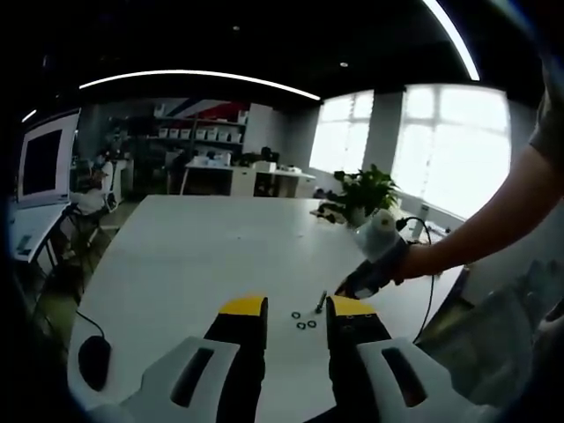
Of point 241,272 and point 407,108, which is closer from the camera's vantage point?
point 241,272

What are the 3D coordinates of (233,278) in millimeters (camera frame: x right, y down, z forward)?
(-150, 152, 430)

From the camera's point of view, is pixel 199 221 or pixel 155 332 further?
pixel 199 221

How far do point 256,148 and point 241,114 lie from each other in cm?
117.6

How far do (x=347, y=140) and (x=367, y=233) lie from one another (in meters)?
3.740

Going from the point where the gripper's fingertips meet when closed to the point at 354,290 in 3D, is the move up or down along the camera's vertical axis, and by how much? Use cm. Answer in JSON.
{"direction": "down", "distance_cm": 7.9}

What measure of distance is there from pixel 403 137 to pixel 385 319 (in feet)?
9.675

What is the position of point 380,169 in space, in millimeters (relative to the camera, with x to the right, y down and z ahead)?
(1417, -773, 2736)

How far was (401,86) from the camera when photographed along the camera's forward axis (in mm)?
2132

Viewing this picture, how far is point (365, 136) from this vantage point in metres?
3.086

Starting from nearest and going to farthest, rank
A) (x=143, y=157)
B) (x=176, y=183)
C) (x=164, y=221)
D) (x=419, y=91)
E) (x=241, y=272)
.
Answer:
(x=241, y=272), (x=164, y=221), (x=419, y=91), (x=176, y=183), (x=143, y=157)

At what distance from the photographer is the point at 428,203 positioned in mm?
2132

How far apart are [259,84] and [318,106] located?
1.842m

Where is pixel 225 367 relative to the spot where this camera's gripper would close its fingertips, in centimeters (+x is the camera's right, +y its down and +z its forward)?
(-2.1, 0.2, -7.9)

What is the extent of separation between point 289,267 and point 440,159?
265.7cm

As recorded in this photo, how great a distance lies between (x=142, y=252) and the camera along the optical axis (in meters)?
0.408

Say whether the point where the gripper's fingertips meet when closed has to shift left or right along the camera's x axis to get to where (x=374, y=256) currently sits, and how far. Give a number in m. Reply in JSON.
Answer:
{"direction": "right", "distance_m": 0.124}

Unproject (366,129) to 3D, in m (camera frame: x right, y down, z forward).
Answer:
(1.378, -1.647, 3.062)

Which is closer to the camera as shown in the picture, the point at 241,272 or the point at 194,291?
the point at 194,291

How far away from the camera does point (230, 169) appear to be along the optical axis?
2.924m

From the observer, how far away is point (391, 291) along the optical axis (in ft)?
1.536

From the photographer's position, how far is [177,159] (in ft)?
11.086

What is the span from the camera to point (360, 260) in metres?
0.634

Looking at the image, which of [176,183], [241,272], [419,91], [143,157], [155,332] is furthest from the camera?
[143,157]

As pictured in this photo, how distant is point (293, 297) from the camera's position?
15.92 inches

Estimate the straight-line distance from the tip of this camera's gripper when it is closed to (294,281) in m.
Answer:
0.360

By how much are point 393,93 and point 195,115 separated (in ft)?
16.281
